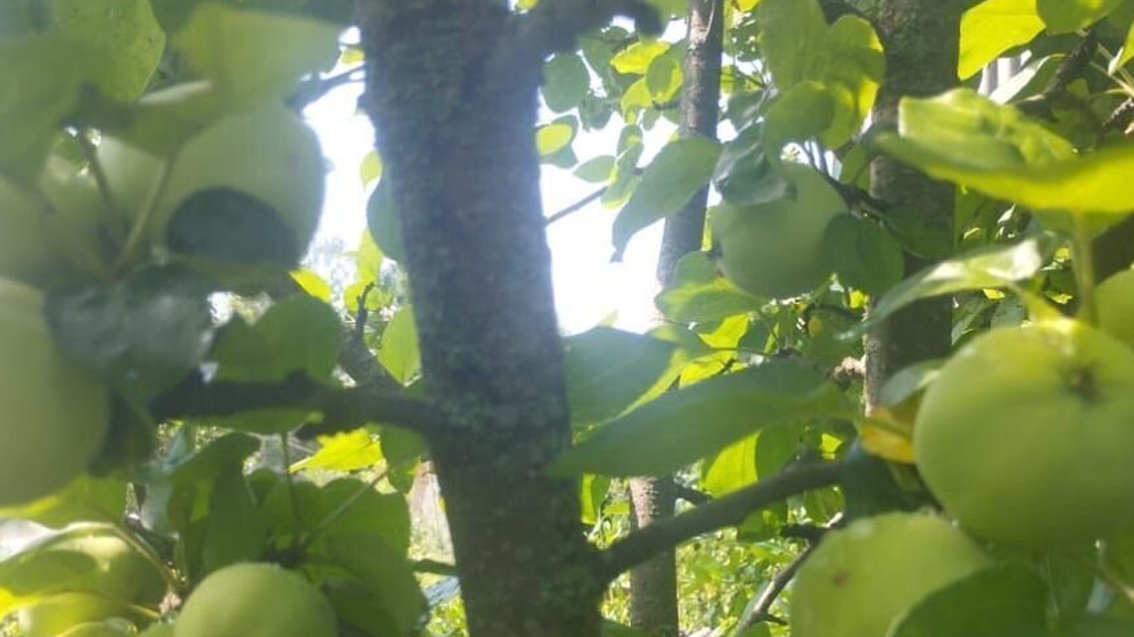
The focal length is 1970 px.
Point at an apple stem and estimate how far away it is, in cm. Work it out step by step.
Pixel: (1085, 271)
Opposite edges: (1080, 215), (1089, 325)
Apparent span = √((1089 − 1080)² + (325 − 215)²) = 110 px
True span ≈ 2.4 cm
Distance = focal length × true span / apparent span = 1970 × 2.4 / 110 = 43.0 cm
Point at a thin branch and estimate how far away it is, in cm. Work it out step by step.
Pixel: (300, 397)
Opposite edges: (161, 397), (438, 413)
Apparent span = √((438 − 161)² + (413 − 397)²) = 277 px
True span ≈ 6.0 cm
Distance = focal length × true span / apparent span = 1970 × 6.0 / 277 = 42.7 cm
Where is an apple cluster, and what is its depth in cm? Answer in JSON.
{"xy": [33, 247], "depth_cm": 42.6}
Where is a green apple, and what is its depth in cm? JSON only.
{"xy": [1047, 434], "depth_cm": 39.0}
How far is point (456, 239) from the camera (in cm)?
44.5
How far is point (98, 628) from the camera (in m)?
0.540
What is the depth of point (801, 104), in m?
0.592
